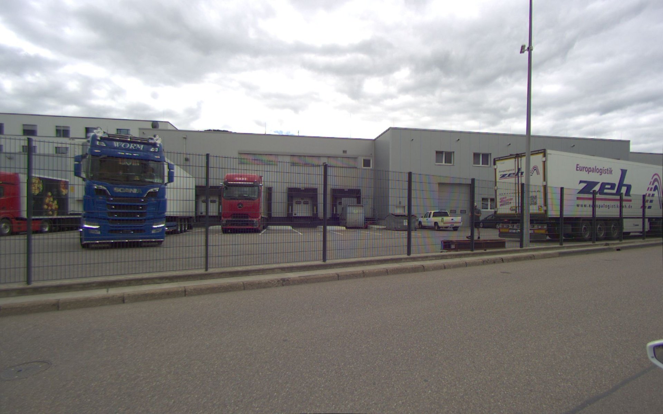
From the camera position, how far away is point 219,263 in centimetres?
749

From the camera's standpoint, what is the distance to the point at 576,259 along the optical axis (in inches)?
396

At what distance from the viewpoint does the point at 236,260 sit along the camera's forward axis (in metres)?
7.89

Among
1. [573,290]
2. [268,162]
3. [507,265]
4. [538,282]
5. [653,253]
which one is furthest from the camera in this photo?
[268,162]

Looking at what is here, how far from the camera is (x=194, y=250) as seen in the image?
9760 mm

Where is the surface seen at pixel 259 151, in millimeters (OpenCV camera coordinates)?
(-8406, -6236, 38399)

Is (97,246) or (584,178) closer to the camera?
(97,246)

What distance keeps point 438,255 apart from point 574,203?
35.7 feet

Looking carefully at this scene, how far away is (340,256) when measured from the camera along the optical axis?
7799 millimetres

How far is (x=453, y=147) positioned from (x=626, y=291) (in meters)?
31.6

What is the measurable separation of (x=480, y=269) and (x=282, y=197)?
106 feet

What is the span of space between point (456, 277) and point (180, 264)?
589 cm

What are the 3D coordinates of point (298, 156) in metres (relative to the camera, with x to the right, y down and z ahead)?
(-4.03, -5.85, 39.07)

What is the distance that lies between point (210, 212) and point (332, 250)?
3105 cm

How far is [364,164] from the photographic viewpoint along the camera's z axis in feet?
133

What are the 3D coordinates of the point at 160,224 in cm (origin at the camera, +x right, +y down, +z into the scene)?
(-611, 52, 1194)

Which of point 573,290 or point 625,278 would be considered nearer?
point 573,290

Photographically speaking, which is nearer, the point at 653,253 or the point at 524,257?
the point at 524,257

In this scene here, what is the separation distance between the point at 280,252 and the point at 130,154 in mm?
6467

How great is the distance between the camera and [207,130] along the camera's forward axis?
37.6 m

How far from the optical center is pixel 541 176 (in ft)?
48.7

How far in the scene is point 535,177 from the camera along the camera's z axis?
49.9 ft

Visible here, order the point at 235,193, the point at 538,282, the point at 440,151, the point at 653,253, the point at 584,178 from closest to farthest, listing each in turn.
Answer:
the point at 538,282 < the point at 653,253 < the point at 584,178 < the point at 235,193 < the point at 440,151
